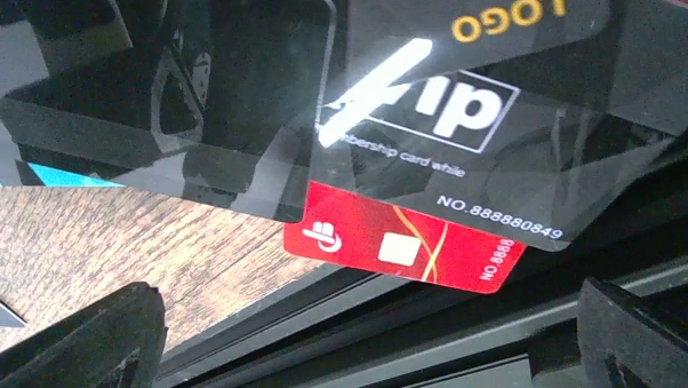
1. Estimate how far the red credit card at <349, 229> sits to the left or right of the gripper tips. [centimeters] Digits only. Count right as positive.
-0.5
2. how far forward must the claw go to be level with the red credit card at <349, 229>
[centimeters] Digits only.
1.2
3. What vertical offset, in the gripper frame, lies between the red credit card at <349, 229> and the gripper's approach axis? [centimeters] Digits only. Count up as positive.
1.2
